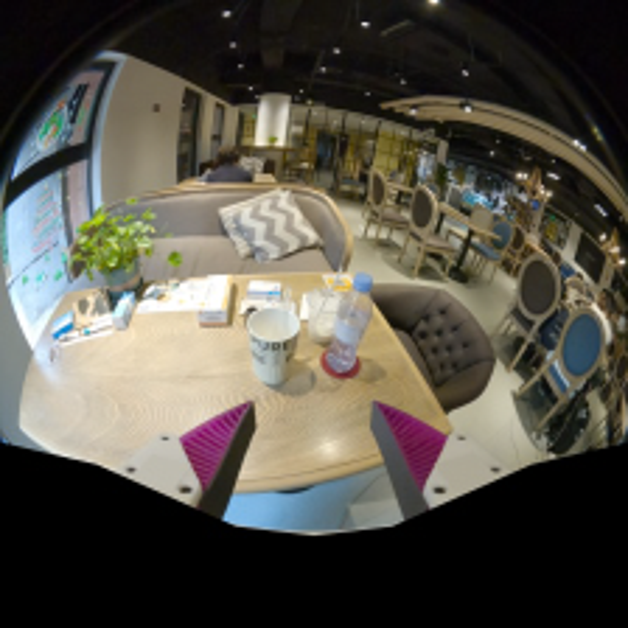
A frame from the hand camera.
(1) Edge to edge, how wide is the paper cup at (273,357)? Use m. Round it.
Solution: 0.08 m.
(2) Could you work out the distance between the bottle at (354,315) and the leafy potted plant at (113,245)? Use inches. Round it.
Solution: 25 in.
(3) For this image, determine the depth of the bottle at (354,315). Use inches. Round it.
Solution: 16 in.
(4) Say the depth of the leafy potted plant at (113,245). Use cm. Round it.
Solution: 46 cm.
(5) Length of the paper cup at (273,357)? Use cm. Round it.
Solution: 14 cm.
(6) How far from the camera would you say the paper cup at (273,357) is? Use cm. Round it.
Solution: 41 cm.
